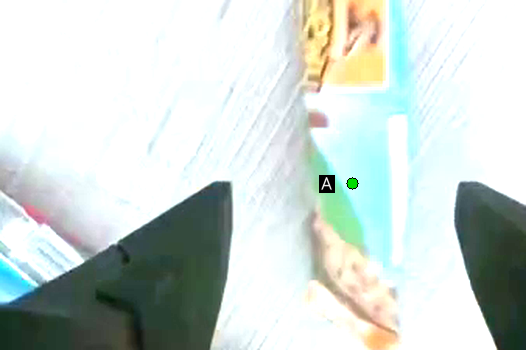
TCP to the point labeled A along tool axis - 0.051 meters
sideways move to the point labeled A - 0.007 meters to the right
